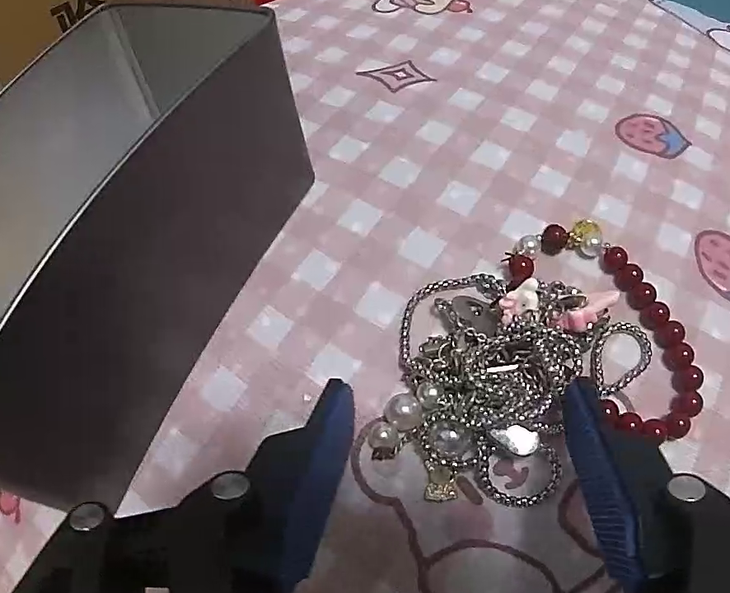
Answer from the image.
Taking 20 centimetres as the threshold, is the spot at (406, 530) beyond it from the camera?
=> nope
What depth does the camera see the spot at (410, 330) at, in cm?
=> 14.9 centimetres
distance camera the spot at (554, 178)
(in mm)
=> 170 millimetres
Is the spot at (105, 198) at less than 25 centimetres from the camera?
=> yep
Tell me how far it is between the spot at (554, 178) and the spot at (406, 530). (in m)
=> 0.128 metres
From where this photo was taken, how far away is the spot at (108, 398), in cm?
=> 11.8 centimetres
